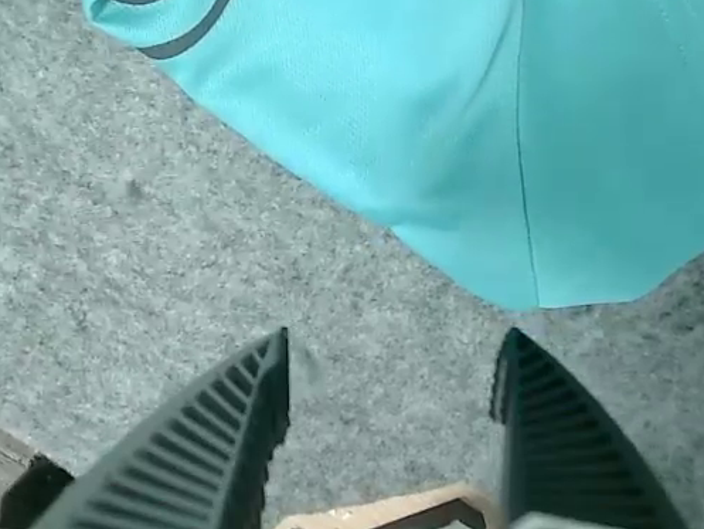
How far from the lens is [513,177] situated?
18.7 cm

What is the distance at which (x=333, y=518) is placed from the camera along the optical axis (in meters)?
0.26

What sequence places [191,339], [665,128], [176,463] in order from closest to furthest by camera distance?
[176,463]
[665,128]
[191,339]

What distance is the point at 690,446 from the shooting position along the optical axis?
0.25 meters

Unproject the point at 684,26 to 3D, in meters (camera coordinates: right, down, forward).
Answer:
(0.099, -0.071, 0.189)

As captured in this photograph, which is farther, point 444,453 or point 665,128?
point 444,453

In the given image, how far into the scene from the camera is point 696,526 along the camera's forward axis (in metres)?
0.26

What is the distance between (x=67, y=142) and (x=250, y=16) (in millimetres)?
75

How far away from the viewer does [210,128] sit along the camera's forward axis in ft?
0.67

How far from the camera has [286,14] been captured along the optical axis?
177 mm

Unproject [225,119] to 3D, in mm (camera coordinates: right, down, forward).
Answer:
(-39, -44, 194)

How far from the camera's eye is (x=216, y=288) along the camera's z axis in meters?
0.22

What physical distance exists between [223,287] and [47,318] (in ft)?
0.21

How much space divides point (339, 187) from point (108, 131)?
0.08 m

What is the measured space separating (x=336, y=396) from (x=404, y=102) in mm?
113

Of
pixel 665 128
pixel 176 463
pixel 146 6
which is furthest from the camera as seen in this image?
pixel 665 128

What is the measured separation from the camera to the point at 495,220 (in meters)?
0.19

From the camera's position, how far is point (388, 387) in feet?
0.78

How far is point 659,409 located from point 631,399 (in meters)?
0.01

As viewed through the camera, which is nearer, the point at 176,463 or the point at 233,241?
the point at 176,463

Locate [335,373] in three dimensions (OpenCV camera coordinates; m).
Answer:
(-0.006, 0.040, 0.236)

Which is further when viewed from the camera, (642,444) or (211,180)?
(642,444)

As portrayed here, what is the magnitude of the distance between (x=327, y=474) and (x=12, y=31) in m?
0.19
